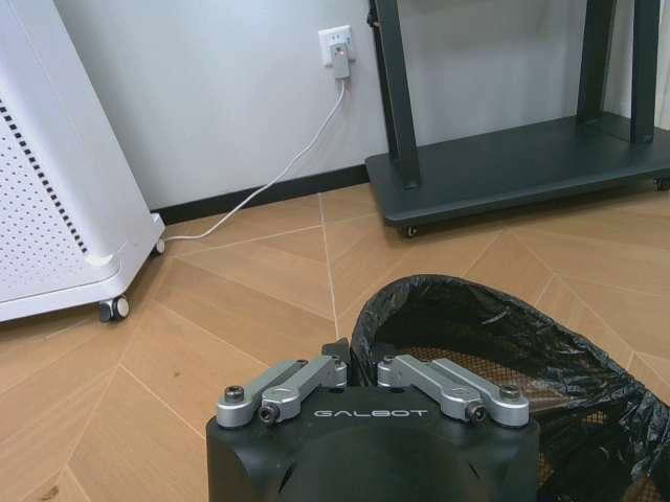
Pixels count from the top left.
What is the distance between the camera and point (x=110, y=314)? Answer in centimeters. About 83.3 cm.
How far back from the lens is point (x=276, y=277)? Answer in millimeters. About 898 mm.
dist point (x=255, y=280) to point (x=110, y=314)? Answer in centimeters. About 29.9 cm.
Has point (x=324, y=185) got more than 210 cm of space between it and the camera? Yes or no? No.
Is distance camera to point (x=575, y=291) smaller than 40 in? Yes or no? Yes.
